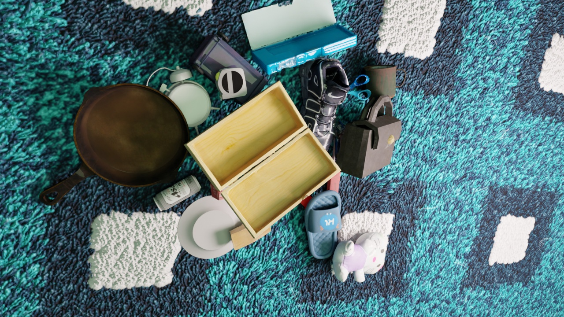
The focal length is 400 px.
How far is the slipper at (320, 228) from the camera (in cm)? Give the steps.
Opposite edges: (322, 191), (323, 259)
Physical size parallel to the image plane ≈ 18.4 cm
Size in pixels = √((323 − 322)² + (259 − 191)²) = 68 px
Distance = focal length × physical size ÷ size in pixels = 400 × 18.4 ÷ 68 = 108.2 cm
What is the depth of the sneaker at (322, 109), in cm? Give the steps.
Opposite edges: (323, 57), (327, 151)
Physical size parallel to the image plane ≈ 22.5 cm
Size in pixels = √((327 − 323)² + (151 − 57)²) = 94 px
Distance = focal length × physical size ÷ size in pixels = 400 × 22.5 ÷ 94 = 95.7 cm
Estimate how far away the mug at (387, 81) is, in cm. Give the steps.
Opposite edges: (364, 73), (404, 73)
Physical size parallel to the image plane ≈ 10.7 cm
Size in pixels = 404 − 364 = 40 px
Distance = focal length × physical size ÷ size in pixels = 400 × 10.7 ÷ 40 = 107.0 cm
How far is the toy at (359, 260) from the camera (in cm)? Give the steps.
Opposite edges: (332, 257), (385, 257)
Physical size parallel to the image plane ≈ 15.1 cm
Size in pixels = 385 − 332 = 53 px
Distance = focal length × physical size ÷ size in pixels = 400 × 15.1 ÷ 53 = 114.0 cm
